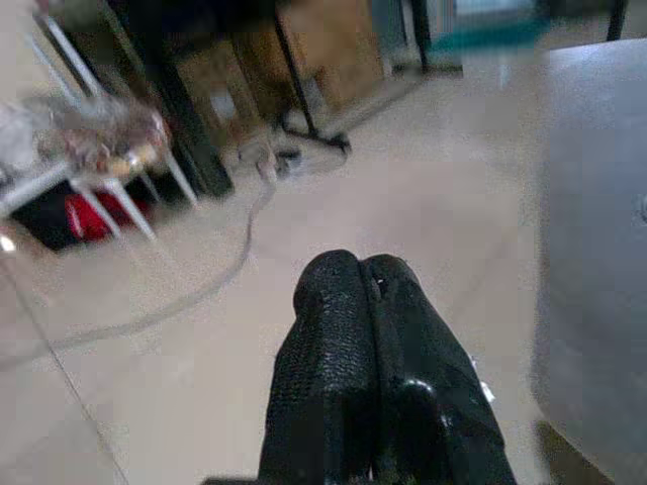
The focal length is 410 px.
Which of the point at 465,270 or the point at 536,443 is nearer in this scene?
the point at 536,443

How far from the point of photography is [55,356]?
103.8 centimetres

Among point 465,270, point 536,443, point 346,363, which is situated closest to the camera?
point 346,363

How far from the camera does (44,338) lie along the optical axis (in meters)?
1.101

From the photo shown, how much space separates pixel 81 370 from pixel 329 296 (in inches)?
44.09

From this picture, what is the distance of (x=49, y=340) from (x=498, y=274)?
1130 millimetres

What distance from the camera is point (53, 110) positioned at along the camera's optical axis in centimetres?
115.5

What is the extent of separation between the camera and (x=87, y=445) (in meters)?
0.832

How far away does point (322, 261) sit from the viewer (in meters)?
0.088

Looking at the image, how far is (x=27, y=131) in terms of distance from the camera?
1.314 m

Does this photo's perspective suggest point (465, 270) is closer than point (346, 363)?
No

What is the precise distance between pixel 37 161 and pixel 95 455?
978 mm

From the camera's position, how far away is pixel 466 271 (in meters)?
0.869

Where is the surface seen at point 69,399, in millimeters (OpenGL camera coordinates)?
(-582, -357, -924)

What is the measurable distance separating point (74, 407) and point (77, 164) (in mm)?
660

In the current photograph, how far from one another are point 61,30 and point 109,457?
1216mm

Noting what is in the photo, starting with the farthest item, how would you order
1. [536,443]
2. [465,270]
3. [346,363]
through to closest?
[465,270] > [536,443] > [346,363]

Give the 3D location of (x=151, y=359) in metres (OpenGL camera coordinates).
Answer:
(-0.404, -0.270, -0.937)

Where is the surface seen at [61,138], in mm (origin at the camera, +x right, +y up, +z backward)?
(-752, 284, -1159)

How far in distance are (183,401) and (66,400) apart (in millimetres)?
308

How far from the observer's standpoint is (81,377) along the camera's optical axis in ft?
3.152

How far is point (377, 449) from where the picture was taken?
64 millimetres
